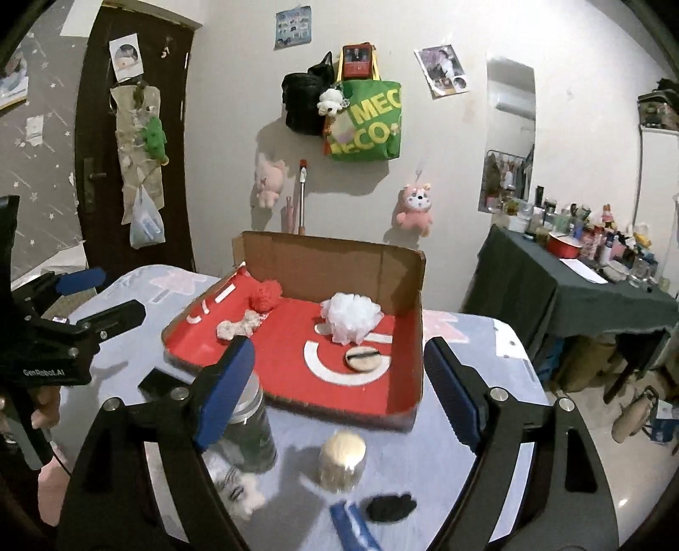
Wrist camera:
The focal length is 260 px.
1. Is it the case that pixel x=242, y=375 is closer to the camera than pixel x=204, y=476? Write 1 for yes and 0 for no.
0
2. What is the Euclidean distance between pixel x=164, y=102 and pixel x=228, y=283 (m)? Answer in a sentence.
My estimate is 1.409 m.
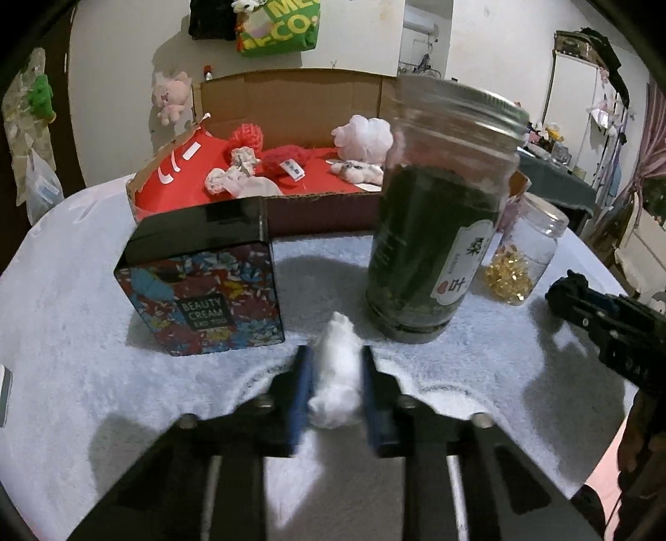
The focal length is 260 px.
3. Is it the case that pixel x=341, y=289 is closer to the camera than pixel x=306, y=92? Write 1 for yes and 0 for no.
1
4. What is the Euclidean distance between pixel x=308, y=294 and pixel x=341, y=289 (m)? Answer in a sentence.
My estimate is 0.021 m.
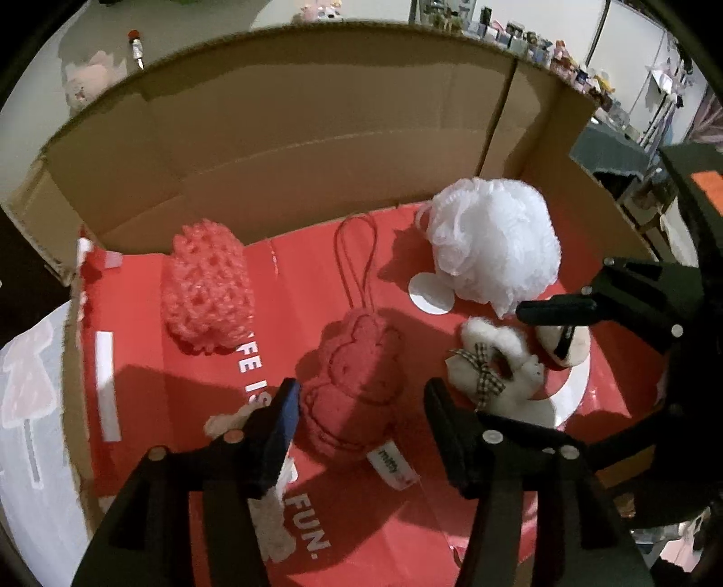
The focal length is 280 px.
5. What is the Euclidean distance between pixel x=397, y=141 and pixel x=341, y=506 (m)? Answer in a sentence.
My estimate is 0.209 m.
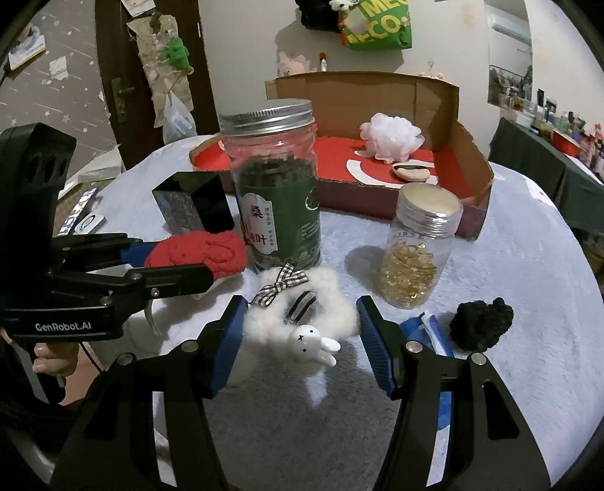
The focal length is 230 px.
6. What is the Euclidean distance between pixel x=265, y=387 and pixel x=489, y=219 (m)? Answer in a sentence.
My estimate is 0.285 m.
